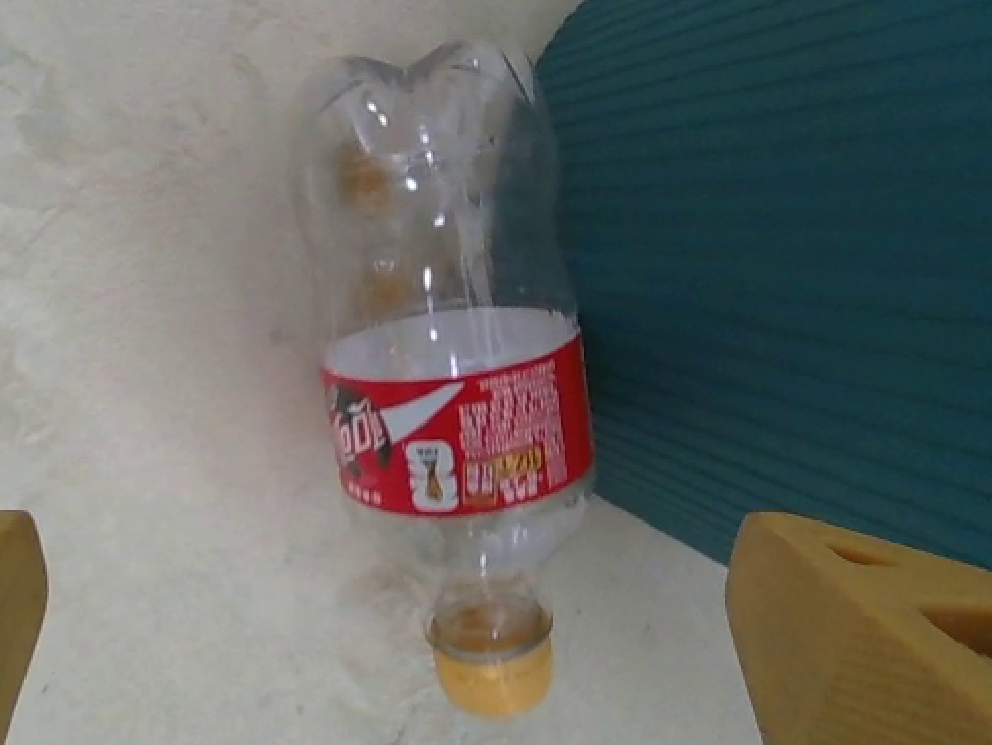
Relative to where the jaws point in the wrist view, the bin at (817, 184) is 0.022m up.
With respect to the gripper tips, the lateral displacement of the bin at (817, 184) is 0.074m right.
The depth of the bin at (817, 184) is 0.137m.
